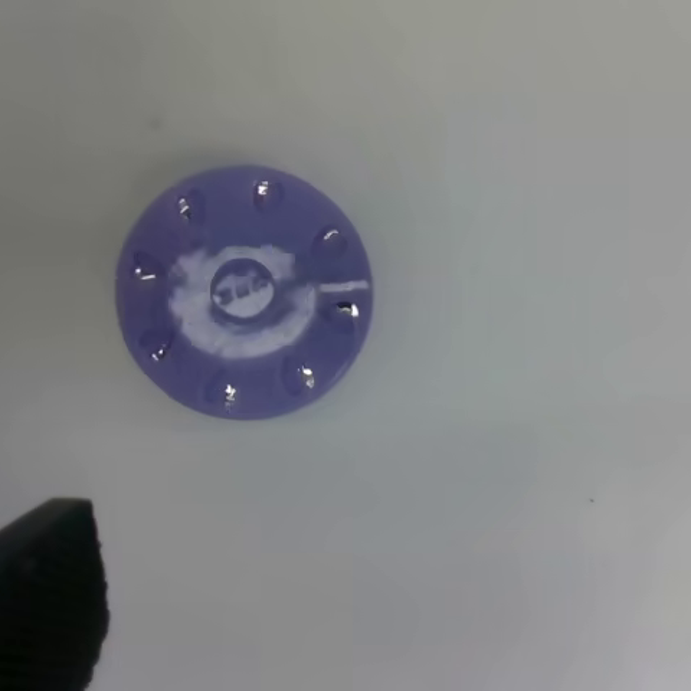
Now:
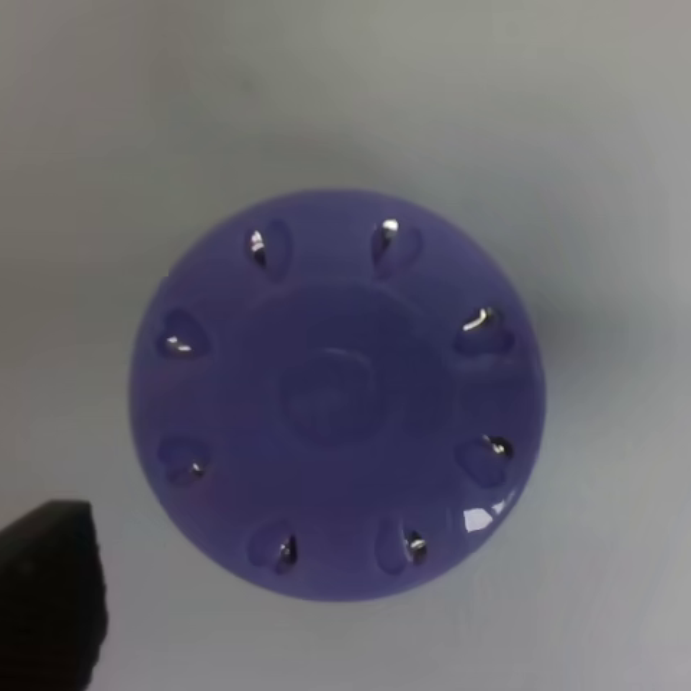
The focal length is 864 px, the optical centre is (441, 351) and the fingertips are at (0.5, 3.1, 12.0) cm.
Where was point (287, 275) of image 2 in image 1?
[205, 223]
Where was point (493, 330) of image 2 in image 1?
[334, 239]
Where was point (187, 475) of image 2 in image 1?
[159, 354]
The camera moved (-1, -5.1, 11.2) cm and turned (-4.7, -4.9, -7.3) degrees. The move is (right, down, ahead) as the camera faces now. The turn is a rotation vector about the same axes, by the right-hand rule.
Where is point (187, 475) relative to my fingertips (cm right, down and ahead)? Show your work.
In image 1: (159, 354)
Lens distortion: small
Corrected for the turn = (159, 354) rotated by (4.7, 4.9, 7.3) degrees = (244, 253)
Shift in y = 253 - 475 = -222 px
Pixels from centre = 253 - 351 = -98 px
Depth = (focal length × move down - pixels from centre × move ahead) / shift = (864 × (-5.1) - (-98) × 11.2) / (-222) = (-4406.4 - (-1097.6)) / (-222) = -3308.8 / (-222) = 14.9 cm
Right of the camera = (x - centre x) × depth / focal length = (187 - 441) × 14.9 / 864 = -4.4 cm
Down from the camera = (y - centre y) × depth / focal length = (475 - 351) × 14.9 / 864 = 2.1 cm
Offset = (right, down, depth) - fingertips = (-4.4, 2.1, 14.9) - (0.5, 3.1, 12.0) = (-4.9, -1.0, 2.9) cm
Between the fingers? no
